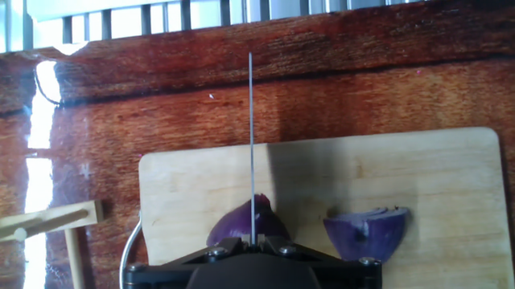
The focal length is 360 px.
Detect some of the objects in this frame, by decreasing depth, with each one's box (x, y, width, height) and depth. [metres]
wooden cutting board: [139, 128, 375, 161], 0.335 m
wooden rack: [0, 200, 104, 89], 0.306 m
purple onion half: [323, 208, 86, 55], 0.302 m

